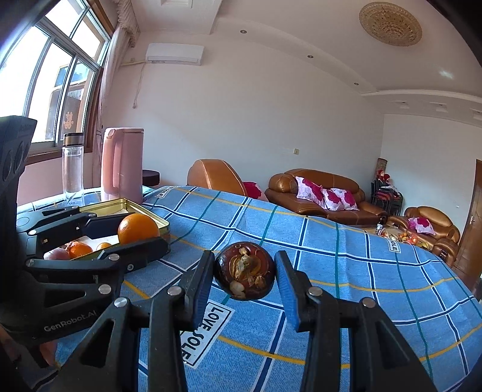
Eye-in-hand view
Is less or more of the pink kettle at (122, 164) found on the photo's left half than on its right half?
More.
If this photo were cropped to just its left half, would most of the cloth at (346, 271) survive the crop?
No.
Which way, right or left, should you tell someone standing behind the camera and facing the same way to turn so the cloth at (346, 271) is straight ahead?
Right.
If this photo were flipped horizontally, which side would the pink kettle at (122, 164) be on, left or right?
Right.
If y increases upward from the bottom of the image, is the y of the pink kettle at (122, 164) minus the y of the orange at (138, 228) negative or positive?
Positive.
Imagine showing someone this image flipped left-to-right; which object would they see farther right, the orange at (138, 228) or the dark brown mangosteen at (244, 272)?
The orange.
